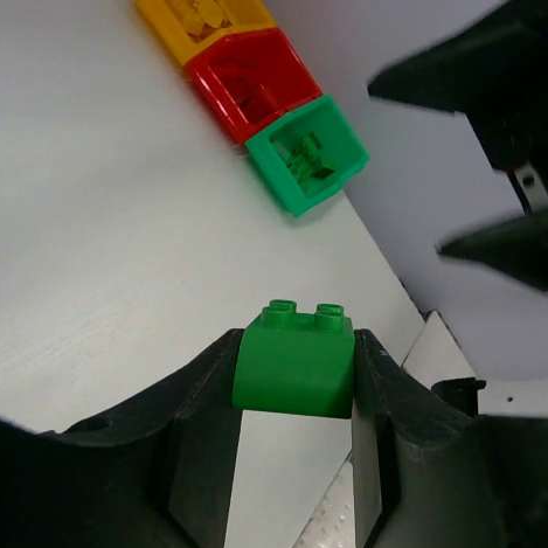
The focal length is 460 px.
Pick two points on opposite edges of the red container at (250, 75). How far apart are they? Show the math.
Physical size ≈ 11.8 cm
Edge pixels: (224, 37), (277, 117)
Apparent size = √((277 - 224)² + (117 - 37)²) = 96 px
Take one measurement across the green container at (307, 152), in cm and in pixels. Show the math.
Physical size ≈ 12.2 cm
Edge pixels: (283, 116), (333, 194)
Apparent size = √((333 - 283)² + (194 - 116)²) = 93 px
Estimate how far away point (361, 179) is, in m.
0.82
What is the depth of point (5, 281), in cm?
36.5
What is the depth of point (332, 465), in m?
0.54
